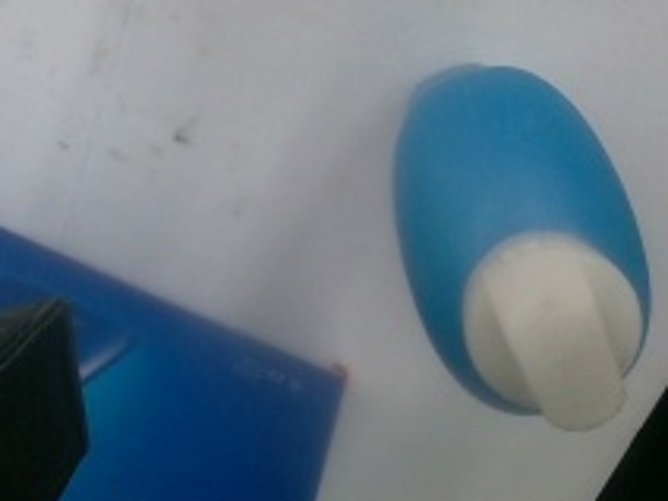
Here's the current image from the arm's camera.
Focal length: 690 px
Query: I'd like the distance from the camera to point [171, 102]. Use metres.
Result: Roughly 0.314 m.
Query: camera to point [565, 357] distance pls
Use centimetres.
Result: About 11.9 cm from the camera.
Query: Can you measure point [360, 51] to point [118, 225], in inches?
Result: Approximately 5.6 in.
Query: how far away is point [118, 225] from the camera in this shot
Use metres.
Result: Close to 0.332 m.
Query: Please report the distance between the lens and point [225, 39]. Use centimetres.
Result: 30.5 cm from the camera.
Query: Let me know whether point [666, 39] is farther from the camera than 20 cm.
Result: Yes.
